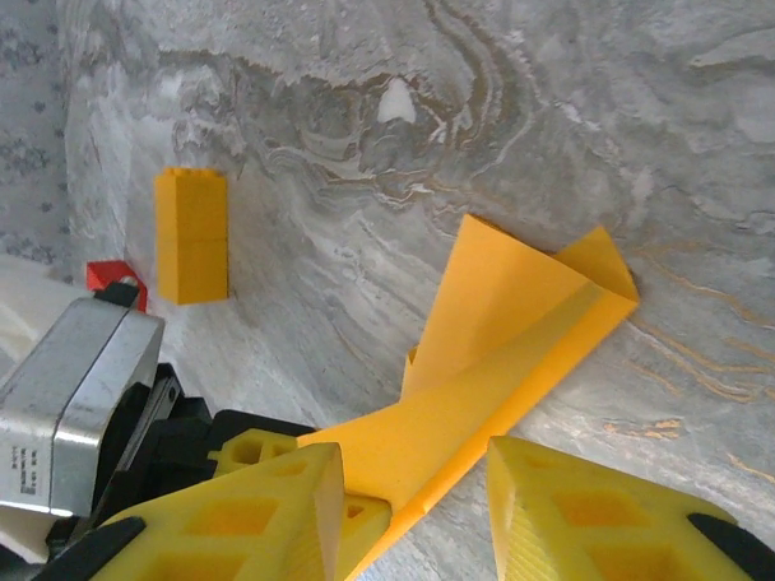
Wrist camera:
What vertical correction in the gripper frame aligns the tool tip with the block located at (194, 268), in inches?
2.1 in down
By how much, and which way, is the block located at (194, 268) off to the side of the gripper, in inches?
5.1 in to the left
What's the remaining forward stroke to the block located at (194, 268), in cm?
20.5 cm
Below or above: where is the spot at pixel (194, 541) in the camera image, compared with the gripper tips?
below
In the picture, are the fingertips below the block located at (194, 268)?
yes
